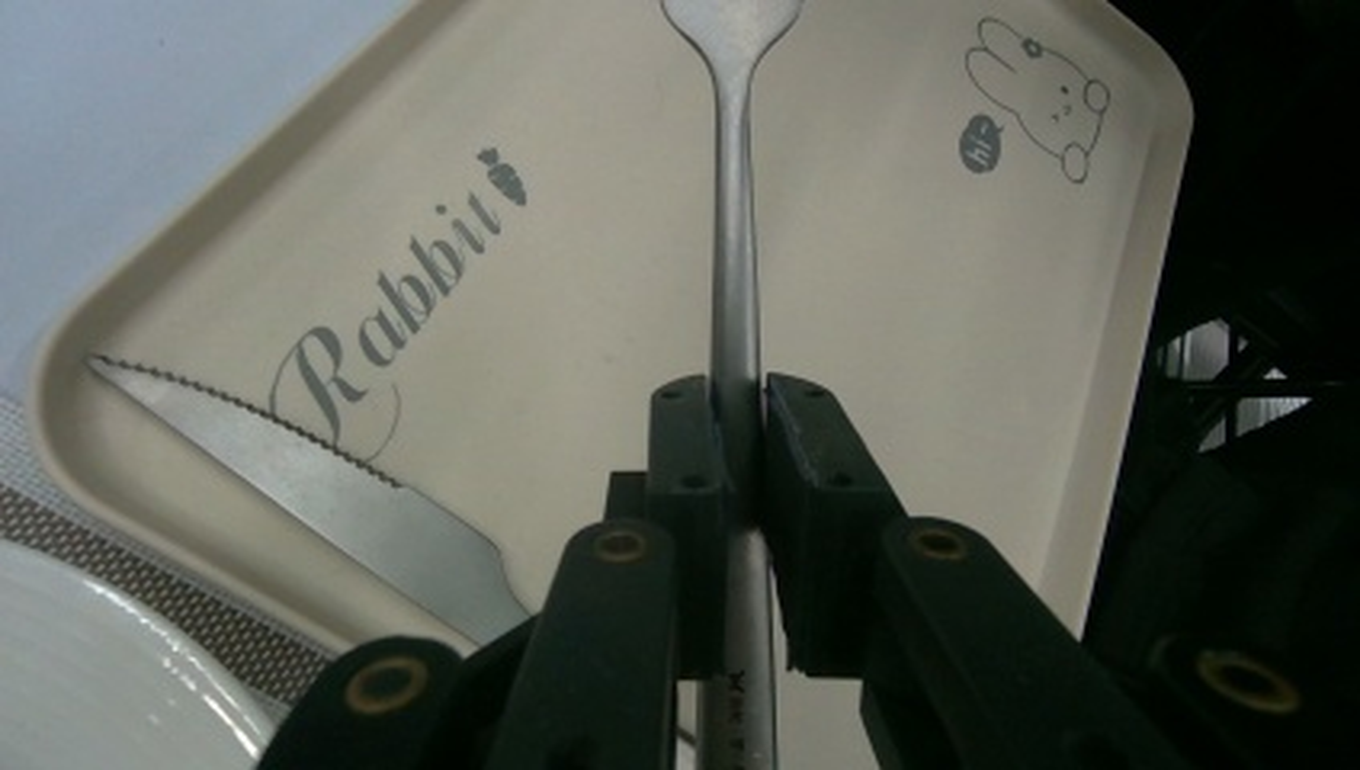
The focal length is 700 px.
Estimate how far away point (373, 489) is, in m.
0.168
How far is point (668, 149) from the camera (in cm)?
22.9
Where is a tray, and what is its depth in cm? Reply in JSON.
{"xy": [428, 280], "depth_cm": 18.9}
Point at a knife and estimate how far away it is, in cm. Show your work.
Pixel: (418, 547)
Endpoints: (290, 511), (332, 451)
Size in the image = √((332 − 290)² + (511 − 451)²) = 73 px
Actual size ≈ 1.6 cm
Distance from the camera = focal length × actual size / size in the image = 700 × 1.6 / 73 = 15.3 cm
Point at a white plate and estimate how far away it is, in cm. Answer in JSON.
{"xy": [120, 697], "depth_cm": 11.7}
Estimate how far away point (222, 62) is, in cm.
19.1
